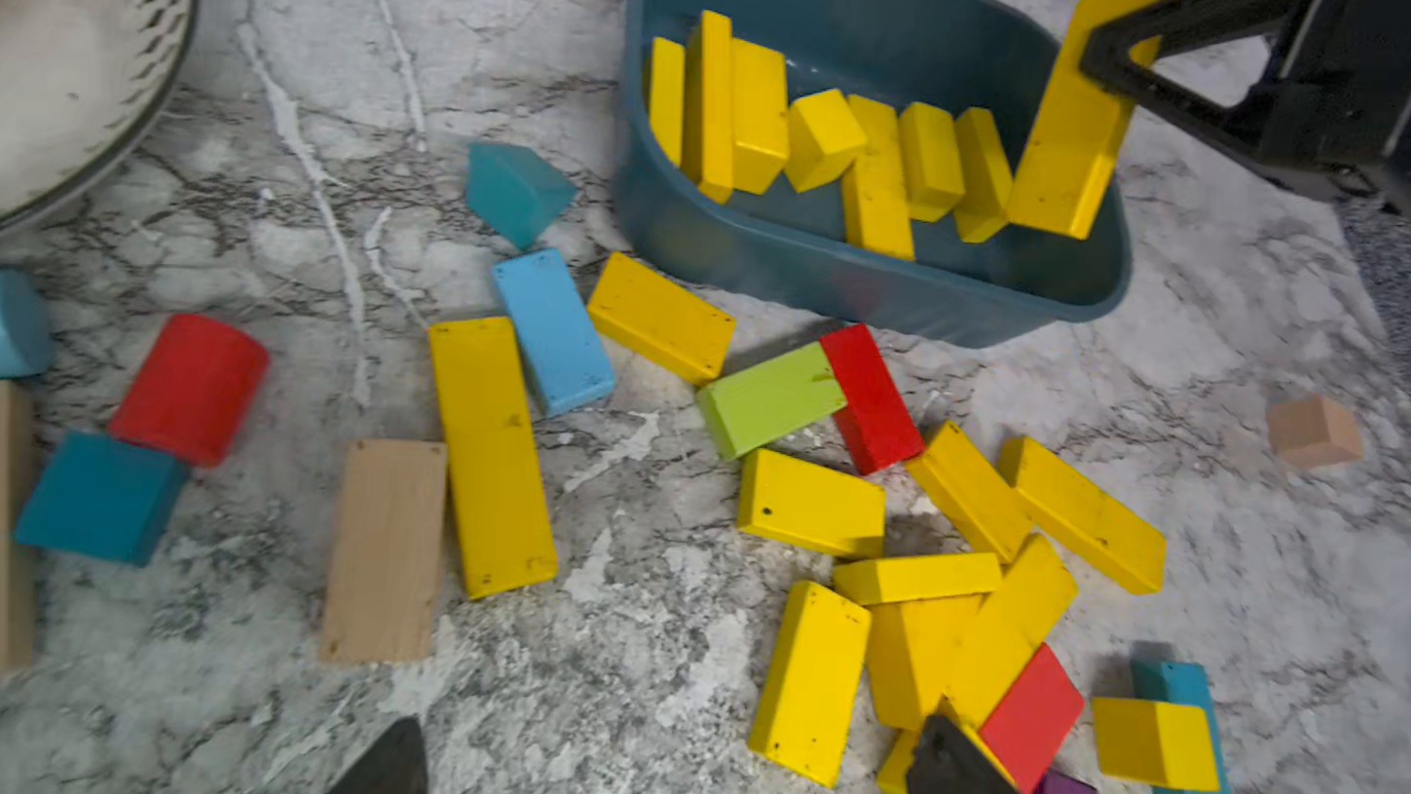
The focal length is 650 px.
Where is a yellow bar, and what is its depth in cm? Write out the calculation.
Position in the image: (500, 501)
Edge pixels: (467, 321), (514, 588)
Size in the image = sqrt((514 - 467)**2 + (588 - 321)**2) = 271 px
Physical size ~ 8.7 cm
Depth = focal length * physical size / size in the image = 650 * 8.7 / 271 = 20.9 cm
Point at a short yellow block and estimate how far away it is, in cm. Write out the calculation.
Position in the image: (805, 712)
Edge pixels: (769, 670), (855, 694)
Size in the image = sqrt((855 - 769)**2 + (694 - 670)**2) = 89 px
Physical size ~ 3.3 cm
Depth = focal length * physical size / size in the image = 650 * 3.3 / 89 = 24.1 cm
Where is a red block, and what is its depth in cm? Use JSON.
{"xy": [195, 387], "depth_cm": 18.7}
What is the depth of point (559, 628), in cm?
22.4
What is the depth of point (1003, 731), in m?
0.253
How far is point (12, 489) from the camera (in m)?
0.177
